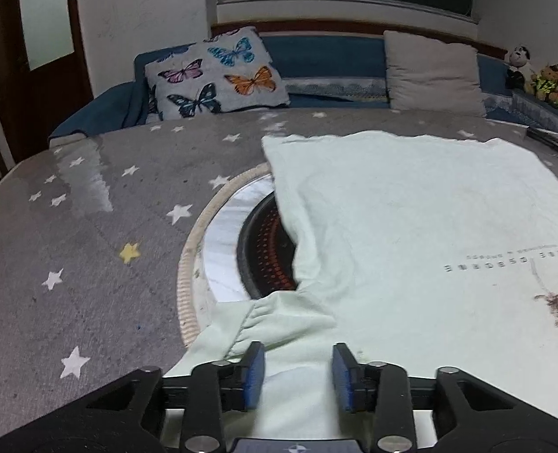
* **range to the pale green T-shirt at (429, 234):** 25.2 cm
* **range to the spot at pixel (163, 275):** 22.8 cm
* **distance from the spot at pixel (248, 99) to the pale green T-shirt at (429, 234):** 135.8 cm
